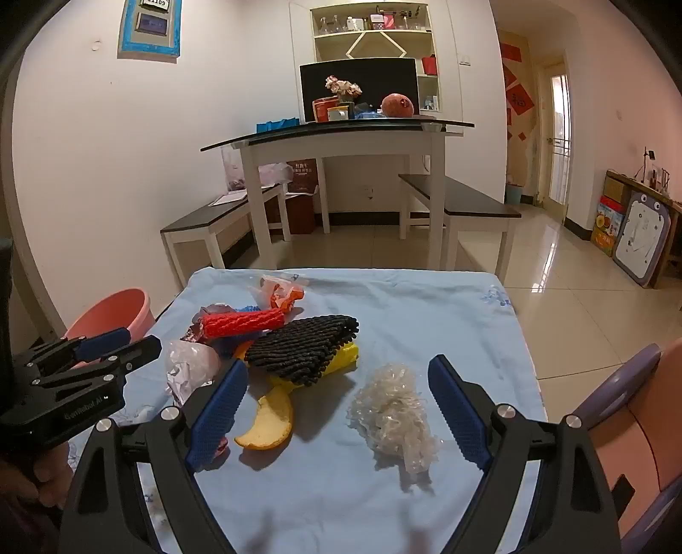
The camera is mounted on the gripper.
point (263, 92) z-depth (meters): 1.5
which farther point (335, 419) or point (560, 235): point (560, 235)
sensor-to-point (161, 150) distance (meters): 0.9
